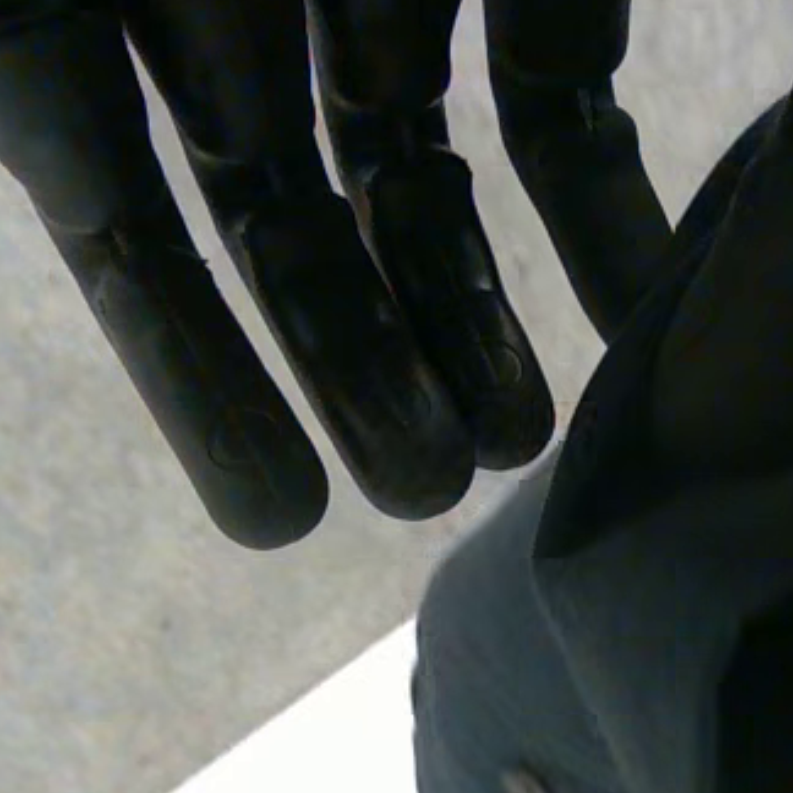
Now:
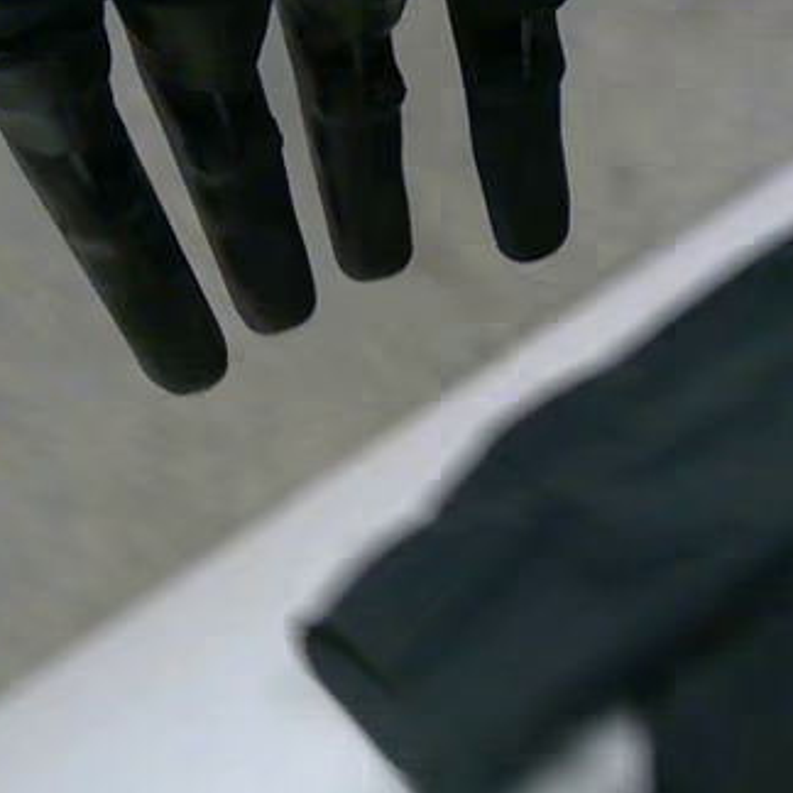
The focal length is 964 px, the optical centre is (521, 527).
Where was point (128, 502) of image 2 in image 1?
[134, 704]
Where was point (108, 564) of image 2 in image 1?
[112, 770]
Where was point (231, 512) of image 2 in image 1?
[245, 707]
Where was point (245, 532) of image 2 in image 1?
[261, 728]
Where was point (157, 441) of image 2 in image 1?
[166, 637]
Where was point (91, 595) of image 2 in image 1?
out of view
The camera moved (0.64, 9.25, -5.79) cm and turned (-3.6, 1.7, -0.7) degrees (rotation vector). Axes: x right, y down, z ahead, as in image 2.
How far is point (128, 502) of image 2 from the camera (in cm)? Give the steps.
Same point in image 1: (134, 704)
Lens distortion: small
Corrected for the turn = (134, 704) rotated by (3.6, -1.7, 0.7) degrees = (102, 639)
Parallax in y = 639 - 502 = 137 px
Pixels from centre = 639 - 527 = 112 px
Depth = (focal length * move down - pixels from centre * move ahead) / parallax = (964 * 9.25 - 112 * (-5.79)) / 137 = (8917 - (-648.48)) / 137 = 9565.48 / 137 = 69.8 cm
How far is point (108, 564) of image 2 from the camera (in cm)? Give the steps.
Same point in image 1: (112, 770)
Lens distortion: small
Corrected for the turn = (112, 770) rotated by (3.6, -1.7, 0.7) degrees = (81, 704)
Parallax in y = 704 - 564 = 140 px
Pixels from centre = 704 - 527 = 177 px
Depth = (focal length * move down - pixels from centre * move ahead) / parallax = (964 * 9.25 - 177 * (-5.79)) / 140 = (8917 - (-1024.83)) / 140 = 9941.83 / 140 = 71.0 cm
